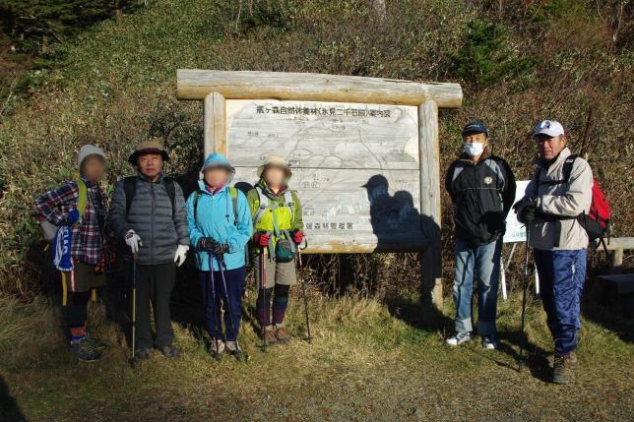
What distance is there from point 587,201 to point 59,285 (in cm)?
550

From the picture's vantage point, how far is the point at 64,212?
181 inches

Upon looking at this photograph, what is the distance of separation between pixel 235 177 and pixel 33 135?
3.90m

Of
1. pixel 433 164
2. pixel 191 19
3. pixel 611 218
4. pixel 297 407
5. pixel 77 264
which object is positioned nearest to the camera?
pixel 297 407

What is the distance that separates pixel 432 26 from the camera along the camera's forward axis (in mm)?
12661

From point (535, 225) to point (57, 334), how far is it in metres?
4.28

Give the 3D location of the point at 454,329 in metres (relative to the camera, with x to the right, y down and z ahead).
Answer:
(1.31, 1.13, 5.43)

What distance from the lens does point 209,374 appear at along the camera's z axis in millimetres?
4471

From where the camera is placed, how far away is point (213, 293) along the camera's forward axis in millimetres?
4709

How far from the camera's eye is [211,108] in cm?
538

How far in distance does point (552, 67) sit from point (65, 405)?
38.5 feet

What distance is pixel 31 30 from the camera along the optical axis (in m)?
17.3

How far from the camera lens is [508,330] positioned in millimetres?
5583

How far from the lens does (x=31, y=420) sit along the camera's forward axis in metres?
3.69

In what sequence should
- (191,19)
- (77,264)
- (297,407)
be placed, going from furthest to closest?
(191,19) > (77,264) > (297,407)

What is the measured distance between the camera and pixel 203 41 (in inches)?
679

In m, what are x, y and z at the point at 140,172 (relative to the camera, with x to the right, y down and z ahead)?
(-1.46, -0.32, 4.69)

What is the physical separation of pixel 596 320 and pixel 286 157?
3.71 metres

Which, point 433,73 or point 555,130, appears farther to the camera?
point 433,73

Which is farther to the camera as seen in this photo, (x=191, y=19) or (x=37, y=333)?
(x=191, y=19)

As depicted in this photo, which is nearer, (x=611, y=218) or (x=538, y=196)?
(x=538, y=196)

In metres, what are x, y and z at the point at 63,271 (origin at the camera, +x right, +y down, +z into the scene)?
(-2.06, 0.50, 4.63)

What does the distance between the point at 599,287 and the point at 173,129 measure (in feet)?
20.3
